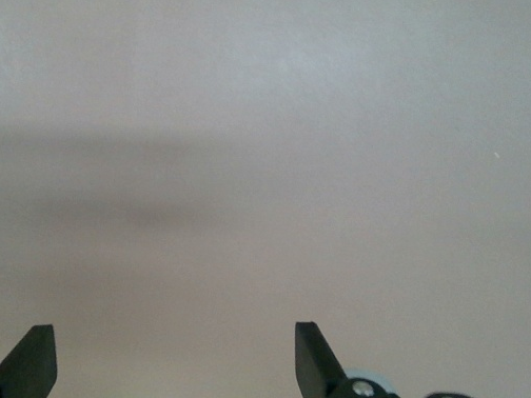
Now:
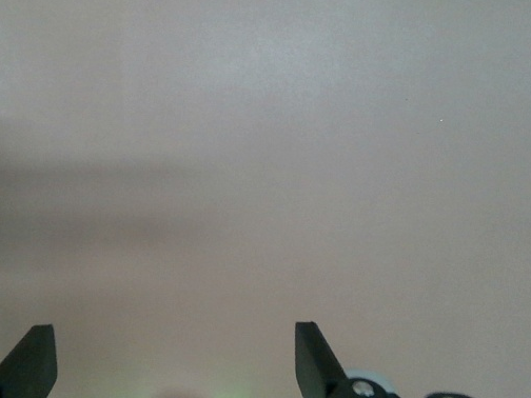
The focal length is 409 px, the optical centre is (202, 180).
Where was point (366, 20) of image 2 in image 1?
[414, 30]
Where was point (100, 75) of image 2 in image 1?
[107, 80]
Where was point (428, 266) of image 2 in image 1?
[465, 310]
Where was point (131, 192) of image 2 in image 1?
[136, 210]
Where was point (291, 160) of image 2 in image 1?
[317, 185]
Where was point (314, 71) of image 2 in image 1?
[349, 86]
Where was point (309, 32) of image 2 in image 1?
[346, 41]
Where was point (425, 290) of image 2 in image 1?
[460, 335]
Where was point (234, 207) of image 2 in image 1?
[250, 234]
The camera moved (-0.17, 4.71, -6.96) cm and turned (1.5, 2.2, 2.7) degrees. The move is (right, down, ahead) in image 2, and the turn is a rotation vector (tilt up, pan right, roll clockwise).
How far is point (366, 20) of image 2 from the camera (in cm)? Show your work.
Same point in image 1: (414, 30)
Lens distortion: small
With the camera's turn undone = (414, 30) rotated by (-1.5, -2.2, -2.7) degrees = (386, 36)
Parallax in x = 386 − 366 = 20 px
Pixels from centre = 386 − 202 = 184 px
Depth = (focal length × move right − pixels from centre × move ahead) / parallax = (409 × (-0.17) − 184 × (-6.96)) / 20 = (-69.53 − (-1280.64)) / 20 = 1211.11 / 20 = 60.6 cm
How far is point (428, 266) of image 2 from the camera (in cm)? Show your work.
Same point in image 1: (465, 310)
Lens distortion: small
With the camera's turn undone = (465, 310) rotated by (-1.5, -2.2, -2.7) degrees = (451, 307)
Parallax in y = 307 − 266 = 41 px
Pixels from centre = 307 − 180 = 127 px
Depth = (focal length × move down − pixels from centre × move ahead) / parallax = (409 × 4.71 − 127 × (-6.96)) / 41 = (1926.39 − (-883.92)) / 41 = 2810.31 / 41 = 68.5 cm
